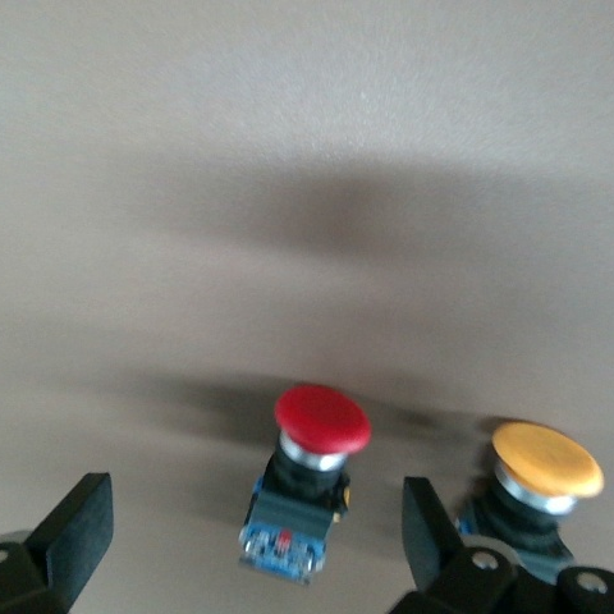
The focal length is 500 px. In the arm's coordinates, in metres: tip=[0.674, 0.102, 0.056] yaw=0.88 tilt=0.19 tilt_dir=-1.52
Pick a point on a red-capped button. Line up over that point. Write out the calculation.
Red-capped button: pixel (319, 416)
Spot straight below the gripper: (277, 443)
Error right in the image ≈ 0.016 m
Error up in the image ≈ 0.012 m
Image right, in the arm's axes = (cos(yaw), sin(yaw)) = (cos(0.88), sin(0.88)) = (0.637, 0.771)
Image up, in the arm's axes = (-sin(yaw), cos(yaw)) = (-0.771, 0.637)
Move = error right * image right + error up * image up = 0.016 * (0.637, 0.771) + 0.012 * (-0.771, 0.637) = (0.001, 0.020) m
New position = tip + move = (0.674, 0.102) + (0.001, 0.020) = (0.675, 0.122) m
Length of the move = sqrt(0.001^2 + 0.020^2) = 0.02002 m
Lined up already (within 0.02 m)? 0.02002 >= 0.02, so no
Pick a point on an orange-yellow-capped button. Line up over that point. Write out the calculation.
Orange-yellow-capped button: pixel (543, 459)
Spot straight below the gripper: (277, 443)
Error right in the image ≈ 0.100 m
Error up in the image ≈ -0.003 m
Image right, in the arm's axes = (cos(yaw), sin(yaw)) = (cos(0.88), sin(0.88)) = (0.637, 0.771)
Image up, in the arm's axes = (-sin(yaw), cos(yaw)) = (-0.771, 0.637)
Move = error right * image right + error up * image up = 0.100 * (0.637, 0.771) + (-0.003) * (-0.771, 0.637) = (0.066, 0.075) m
New position = tip + move = (0.674, 0.102) + (0.066, 0.075) = (0.740, 0.177) m
Length of the move = sqrt(0.066^2 + 0.075^2) = 0.100 m
Lined up already (within 0.02 m)? 0.100 >= 0.02, so no
